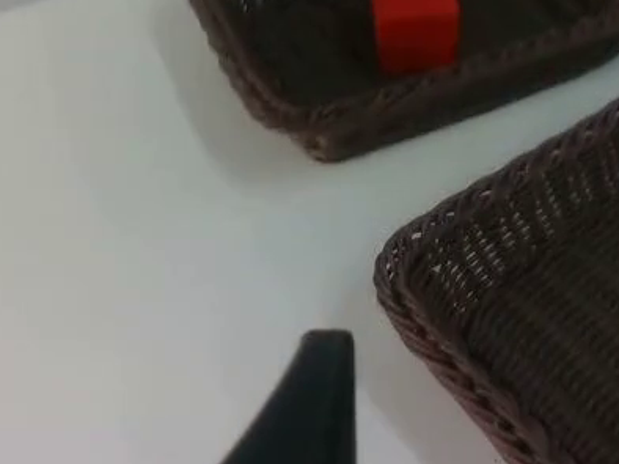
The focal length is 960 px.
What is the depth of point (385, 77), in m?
0.611
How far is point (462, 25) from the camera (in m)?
0.641
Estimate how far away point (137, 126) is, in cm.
61.1
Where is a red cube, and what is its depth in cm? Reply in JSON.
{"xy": [417, 11], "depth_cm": 57.4}
